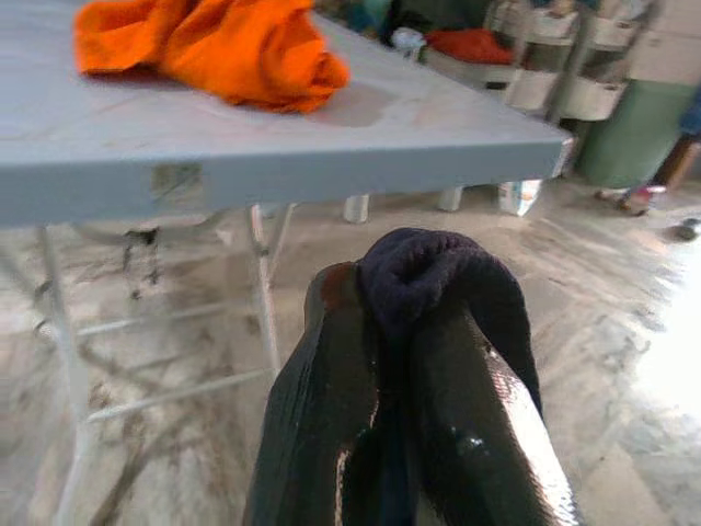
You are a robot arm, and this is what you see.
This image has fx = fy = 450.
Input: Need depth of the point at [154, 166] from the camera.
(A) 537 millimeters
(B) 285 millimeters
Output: (B) 285 millimeters
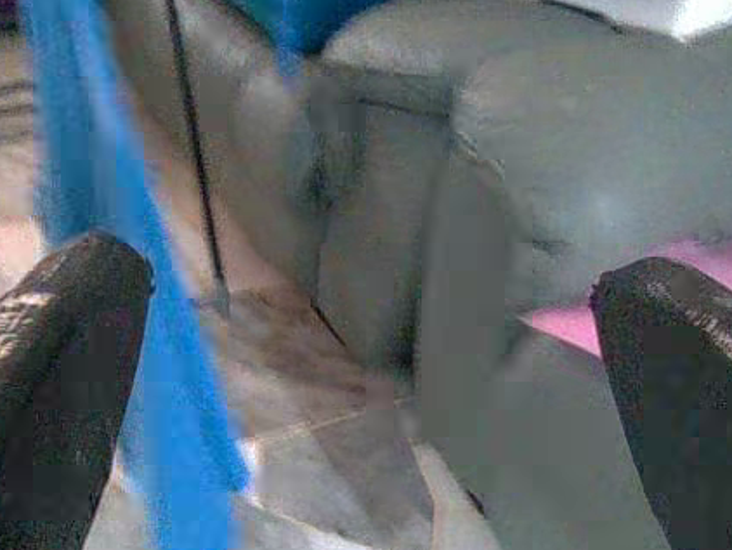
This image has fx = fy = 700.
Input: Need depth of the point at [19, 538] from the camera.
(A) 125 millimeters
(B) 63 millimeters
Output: (B) 63 millimeters
